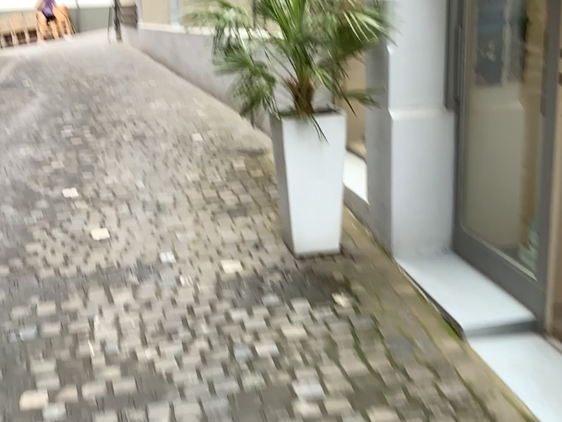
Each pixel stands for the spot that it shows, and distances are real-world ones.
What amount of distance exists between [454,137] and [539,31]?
61cm

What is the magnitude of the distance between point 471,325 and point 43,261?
6.91 feet

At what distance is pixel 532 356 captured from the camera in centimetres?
271

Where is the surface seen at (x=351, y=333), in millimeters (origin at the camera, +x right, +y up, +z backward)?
(276, -480, -2906)

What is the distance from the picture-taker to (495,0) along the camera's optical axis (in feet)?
11.4

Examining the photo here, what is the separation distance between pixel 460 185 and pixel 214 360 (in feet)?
5.39

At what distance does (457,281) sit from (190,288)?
1.20 m

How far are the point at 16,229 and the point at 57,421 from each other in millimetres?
1986

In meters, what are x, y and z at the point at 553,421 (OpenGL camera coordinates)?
(0.82, -0.64, -2.28)

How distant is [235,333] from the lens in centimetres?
290

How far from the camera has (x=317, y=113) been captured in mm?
3458

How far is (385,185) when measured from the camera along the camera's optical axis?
12.1 ft

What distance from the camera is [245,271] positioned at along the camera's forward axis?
11.4 ft

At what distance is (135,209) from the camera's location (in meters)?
4.29

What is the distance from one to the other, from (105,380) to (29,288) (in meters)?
0.97

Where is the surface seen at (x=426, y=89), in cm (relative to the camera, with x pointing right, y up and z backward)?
(69, 57, -347)

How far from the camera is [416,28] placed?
3.42 metres

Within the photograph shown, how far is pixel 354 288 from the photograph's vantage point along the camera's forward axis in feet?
10.9
